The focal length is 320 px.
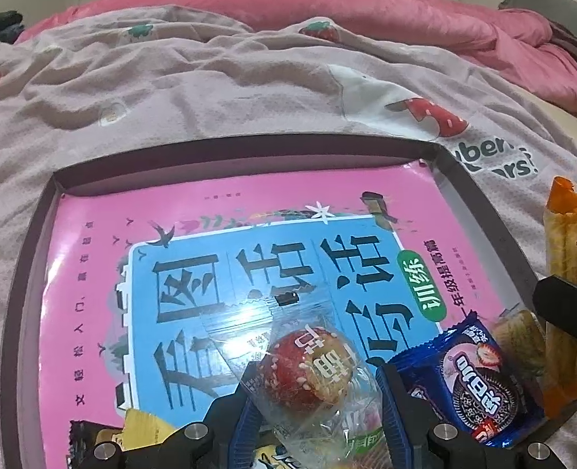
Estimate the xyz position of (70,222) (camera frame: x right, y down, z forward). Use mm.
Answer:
(-145, -15, 176)

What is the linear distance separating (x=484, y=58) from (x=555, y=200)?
841mm

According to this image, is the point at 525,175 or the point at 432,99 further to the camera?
the point at 432,99

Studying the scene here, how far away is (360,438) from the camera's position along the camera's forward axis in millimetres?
88

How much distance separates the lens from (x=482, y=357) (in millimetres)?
125

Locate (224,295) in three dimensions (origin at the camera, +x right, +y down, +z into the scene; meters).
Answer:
(-0.034, 0.031, 0.162)

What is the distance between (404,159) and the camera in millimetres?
245

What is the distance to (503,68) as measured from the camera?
0.66m

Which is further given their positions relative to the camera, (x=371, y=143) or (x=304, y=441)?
(x=371, y=143)

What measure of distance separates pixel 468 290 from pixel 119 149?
0.28 m

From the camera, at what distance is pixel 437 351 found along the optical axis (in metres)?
0.13

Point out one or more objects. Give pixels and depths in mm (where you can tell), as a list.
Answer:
- dark-rimmed tray [22,297]
- red round snack [313,369]: 90 mm
- blue Oreo packet [470,384]: 116 mm

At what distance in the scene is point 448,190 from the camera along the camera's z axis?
0.23 meters

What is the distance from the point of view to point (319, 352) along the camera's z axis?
0.310 feet

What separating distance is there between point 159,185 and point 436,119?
0.26 metres

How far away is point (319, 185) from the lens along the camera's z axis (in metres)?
0.23

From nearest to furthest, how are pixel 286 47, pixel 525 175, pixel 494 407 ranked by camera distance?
pixel 494 407, pixel 525 175, pixel 286 47

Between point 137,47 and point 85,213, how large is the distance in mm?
276
